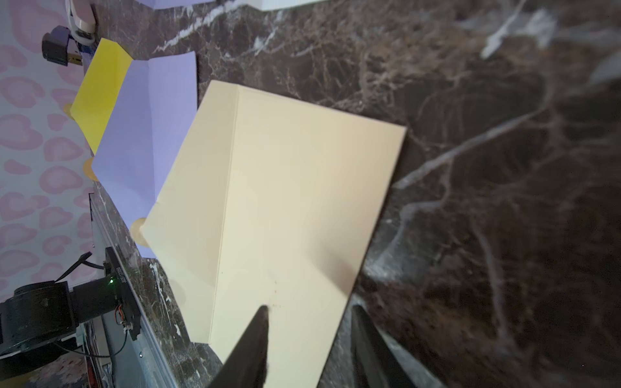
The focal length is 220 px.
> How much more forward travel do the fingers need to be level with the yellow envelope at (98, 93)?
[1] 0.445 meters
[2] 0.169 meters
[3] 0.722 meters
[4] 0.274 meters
4
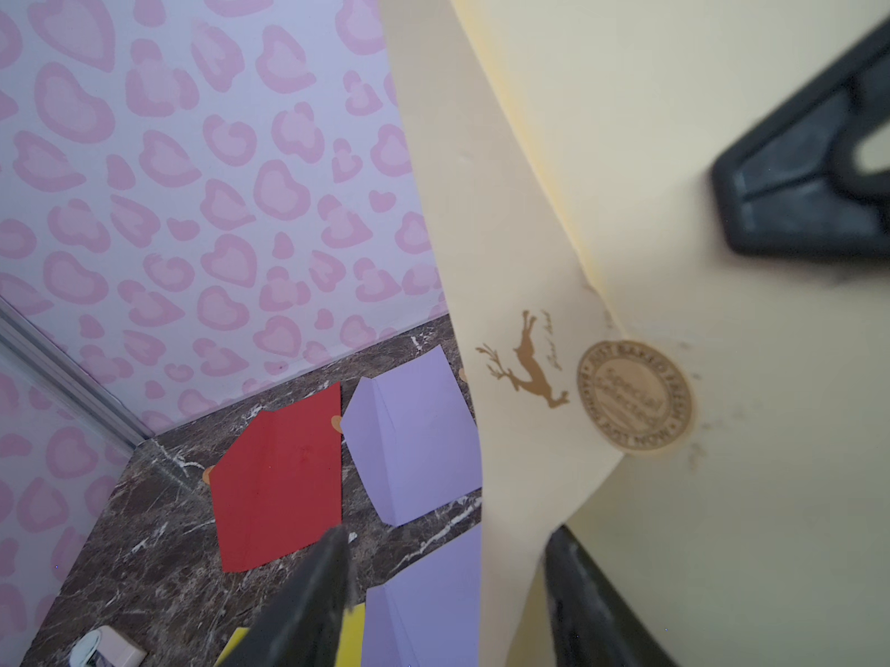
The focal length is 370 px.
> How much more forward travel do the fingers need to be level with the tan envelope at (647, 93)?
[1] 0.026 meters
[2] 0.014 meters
2
